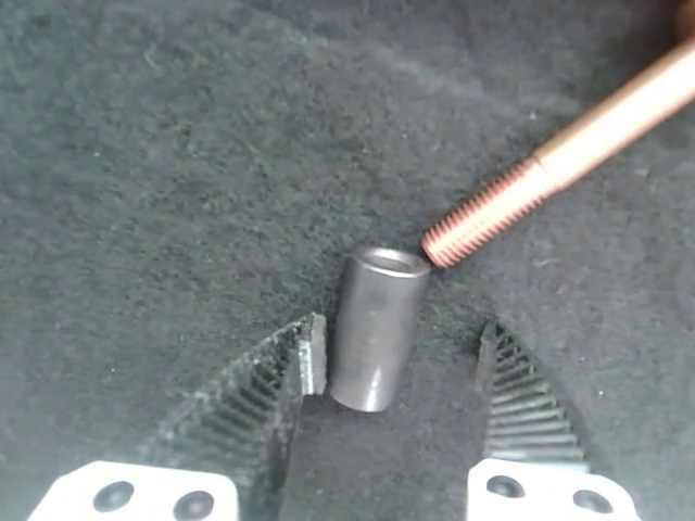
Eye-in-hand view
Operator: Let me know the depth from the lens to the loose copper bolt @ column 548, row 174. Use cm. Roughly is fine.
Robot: 10 cm
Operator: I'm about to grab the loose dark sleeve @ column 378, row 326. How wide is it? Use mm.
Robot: 19 mm
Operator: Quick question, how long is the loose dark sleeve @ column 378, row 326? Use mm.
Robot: 39 mm
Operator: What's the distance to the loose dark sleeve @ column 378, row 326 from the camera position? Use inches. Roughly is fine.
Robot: 4 in
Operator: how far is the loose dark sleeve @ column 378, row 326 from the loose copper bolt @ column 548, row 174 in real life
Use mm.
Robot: 49 mm
